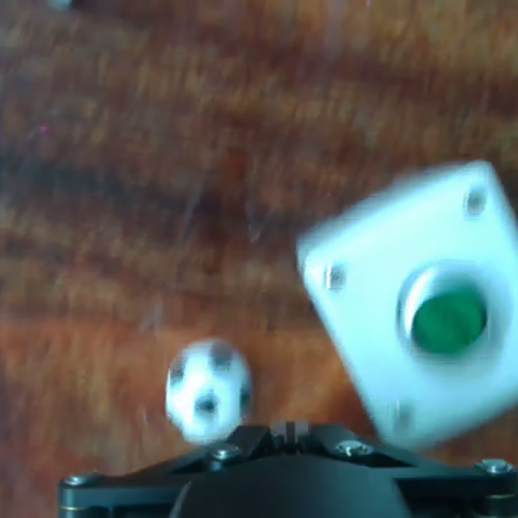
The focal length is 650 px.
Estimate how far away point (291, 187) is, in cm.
28.6
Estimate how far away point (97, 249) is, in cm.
29.0
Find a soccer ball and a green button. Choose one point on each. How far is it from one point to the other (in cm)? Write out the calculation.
Soccer ball: at (207, 383), depth ~ 29.3 cm
Green button: at (451, 315), depth ~ 20.8 cm
Gap across the image ~ 9.8 cm
Depth gap = 29.3 - 20.8 = 8.5 cm
Total distance = sqrt(gap across the image**2 + depth gap**2) = sqrt(9.8**2 + 8.5**2) = 13.0 cm
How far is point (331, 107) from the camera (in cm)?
28.1
